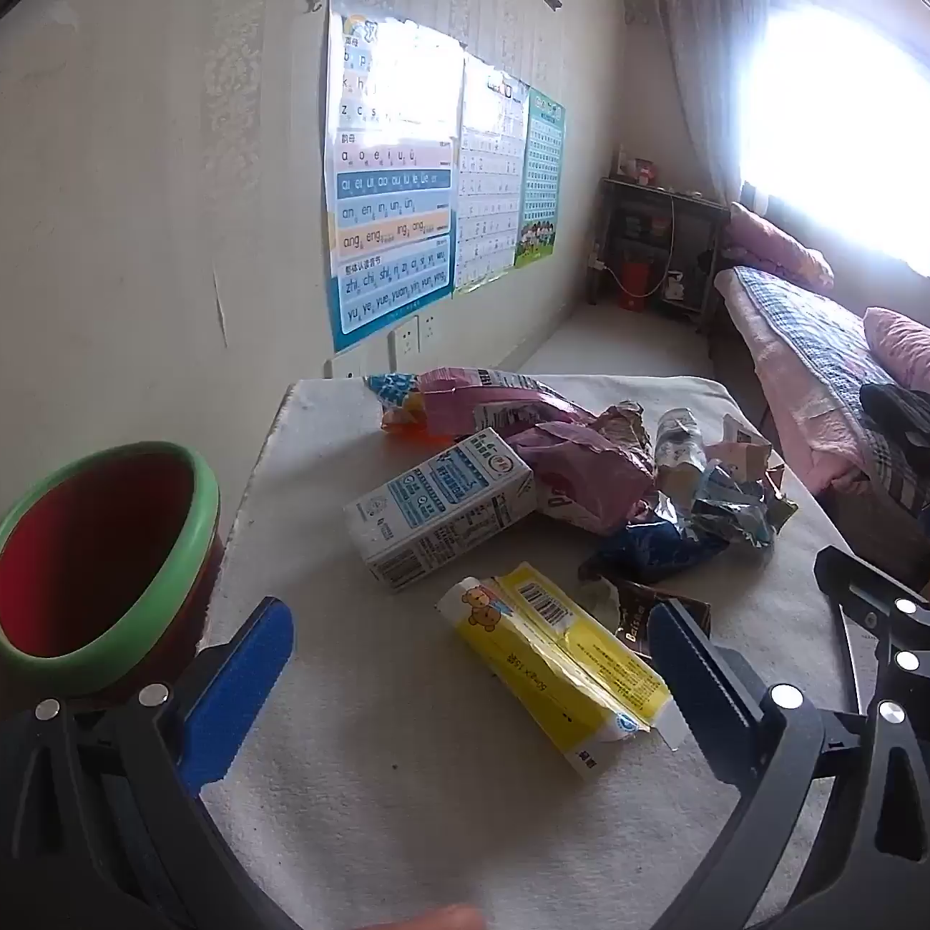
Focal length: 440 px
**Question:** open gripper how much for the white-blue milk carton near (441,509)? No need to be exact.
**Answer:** The white-blue milk carton near (441,509) has a width of 0.06 m.

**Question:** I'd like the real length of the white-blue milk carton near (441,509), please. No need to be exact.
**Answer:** The maximum extent of the white-blue milk carton near (441,509) is roughly 0.11 m.

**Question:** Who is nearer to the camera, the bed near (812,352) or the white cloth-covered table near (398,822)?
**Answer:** The bed near (812,352) and the white cloth-covered table near (398,822) differ in depth, and the closer of them is the white cloth-covered table.

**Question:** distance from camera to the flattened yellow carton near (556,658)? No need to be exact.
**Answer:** The flattened yellow carton near (556,658) is at a depth of 0.19 m.

